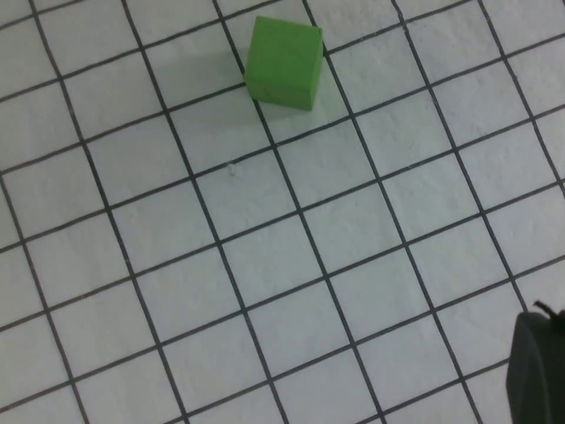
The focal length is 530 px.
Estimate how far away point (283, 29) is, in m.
0.27
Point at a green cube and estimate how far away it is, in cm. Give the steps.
Position in the image: (283, 62)
Edges: (247, 56), (319, 70)
Span in pixels = √((319 − 247)² + (70 − 56)²) = 73 px
True span ≈ 3.7 cm
Depth = focal length × true span ÷ span in pixels = 530 × 3.7 ÷ 73 = 26.9 cm
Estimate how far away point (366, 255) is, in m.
0.29
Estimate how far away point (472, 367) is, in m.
0.29
